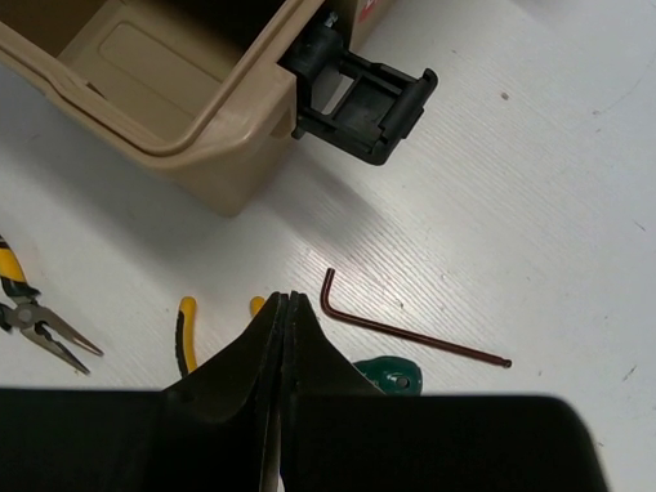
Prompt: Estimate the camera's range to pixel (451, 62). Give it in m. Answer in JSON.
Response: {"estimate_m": 0.416}

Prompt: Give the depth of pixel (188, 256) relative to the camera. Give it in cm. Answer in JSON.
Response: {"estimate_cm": 37.5}

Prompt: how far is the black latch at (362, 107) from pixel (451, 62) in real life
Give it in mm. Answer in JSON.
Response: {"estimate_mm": 190}

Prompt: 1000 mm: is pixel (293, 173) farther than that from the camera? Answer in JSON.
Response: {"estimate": false}

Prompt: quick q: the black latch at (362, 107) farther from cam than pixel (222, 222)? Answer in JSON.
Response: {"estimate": false}

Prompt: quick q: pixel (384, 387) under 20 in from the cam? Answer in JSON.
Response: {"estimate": true}

